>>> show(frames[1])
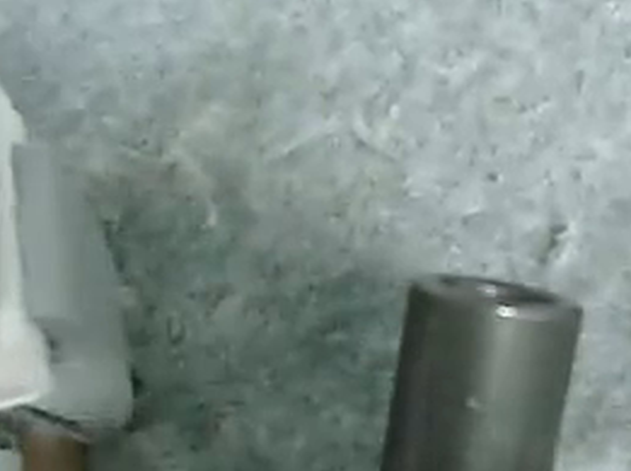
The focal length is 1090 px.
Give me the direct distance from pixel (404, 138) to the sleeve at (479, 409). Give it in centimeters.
9
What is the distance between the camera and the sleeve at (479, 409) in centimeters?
12
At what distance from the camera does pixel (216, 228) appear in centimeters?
20
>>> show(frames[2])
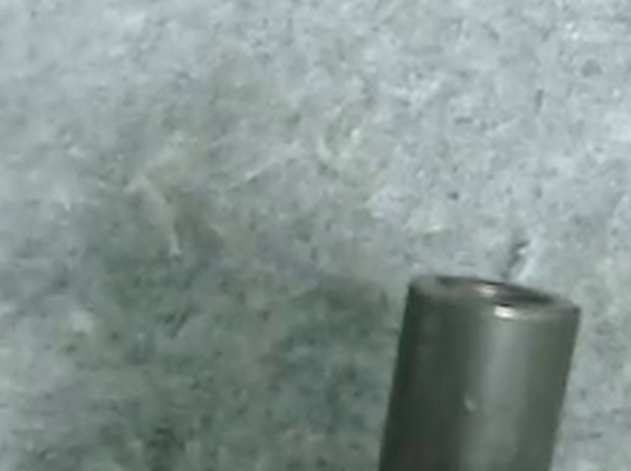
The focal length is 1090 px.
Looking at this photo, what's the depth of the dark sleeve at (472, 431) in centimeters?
12
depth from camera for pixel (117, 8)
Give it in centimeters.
24
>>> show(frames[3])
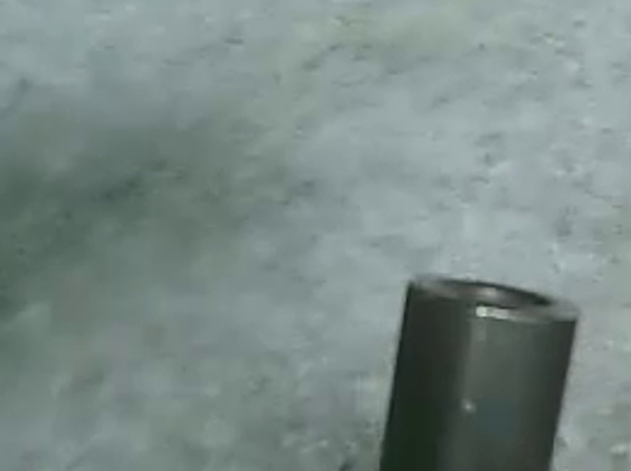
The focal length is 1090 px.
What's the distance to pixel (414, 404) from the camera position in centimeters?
12
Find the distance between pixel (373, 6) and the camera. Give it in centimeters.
41
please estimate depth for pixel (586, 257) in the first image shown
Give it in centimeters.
18
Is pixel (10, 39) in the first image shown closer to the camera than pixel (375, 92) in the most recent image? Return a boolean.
True
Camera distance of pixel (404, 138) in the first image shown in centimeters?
20
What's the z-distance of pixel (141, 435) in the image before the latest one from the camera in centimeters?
19
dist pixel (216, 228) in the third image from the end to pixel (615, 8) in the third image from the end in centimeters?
8
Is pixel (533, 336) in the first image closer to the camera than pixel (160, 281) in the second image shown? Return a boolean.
True
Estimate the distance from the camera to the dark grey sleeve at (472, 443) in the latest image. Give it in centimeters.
12
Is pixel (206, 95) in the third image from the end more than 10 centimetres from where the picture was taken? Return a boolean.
True
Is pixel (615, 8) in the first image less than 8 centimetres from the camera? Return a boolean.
False
